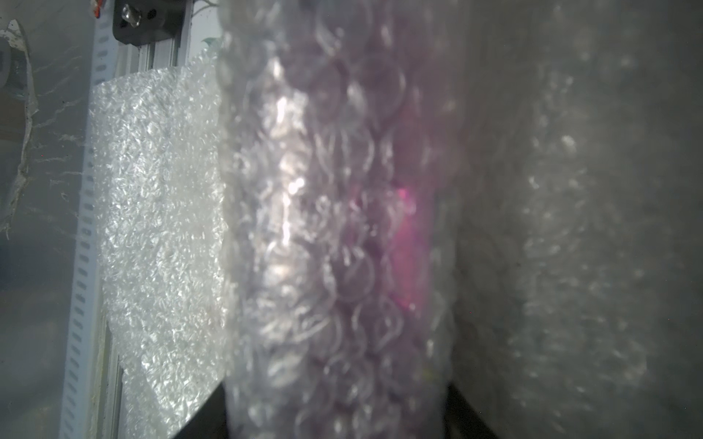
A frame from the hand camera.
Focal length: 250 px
### Estimate the camera's range to pixel column 579, row 319. In cm, please.
7.8

### What is the distance between the camera and pixel column 592, row 72 (cm)?
7.7

### Report the depth value at pixel column 472, row 253. In cm, please.
9.1

### Q: distance between pixel column 103, row 284 and pixel column 89, row 412 (cm)?
10.4

### Could you tell me how far apart pixel column 579, row 319 and pixel column 472, row 253 really are (cm)?
3.5

### So how far is pixel column 586, row 366 from pixel column 130, row 68 (cm)?
30.0

### In this picture, how far from the camera is pixel column 586, row 366 (cm)?
7.7

